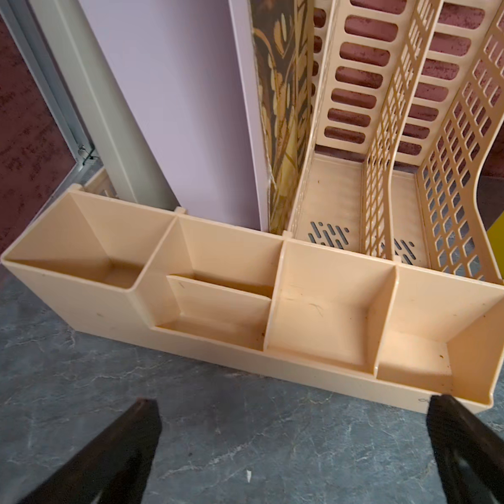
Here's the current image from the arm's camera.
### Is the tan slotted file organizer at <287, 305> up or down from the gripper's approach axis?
Down

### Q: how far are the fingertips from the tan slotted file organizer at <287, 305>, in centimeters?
Roughly 14.3 cm

